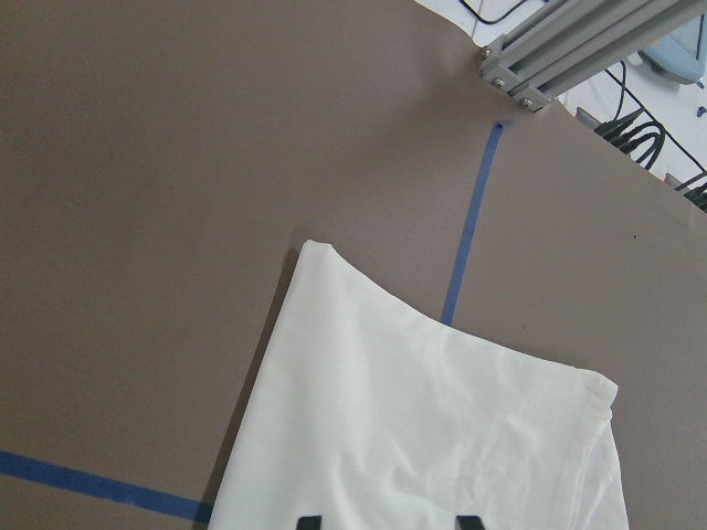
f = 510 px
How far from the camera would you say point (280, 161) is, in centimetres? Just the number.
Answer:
34.5
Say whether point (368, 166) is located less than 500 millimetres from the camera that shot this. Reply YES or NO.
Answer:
YES.
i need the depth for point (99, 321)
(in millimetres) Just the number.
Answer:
281
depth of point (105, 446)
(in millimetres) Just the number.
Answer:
272
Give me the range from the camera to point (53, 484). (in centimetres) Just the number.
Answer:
25.9
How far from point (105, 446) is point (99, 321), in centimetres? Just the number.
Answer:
6.6
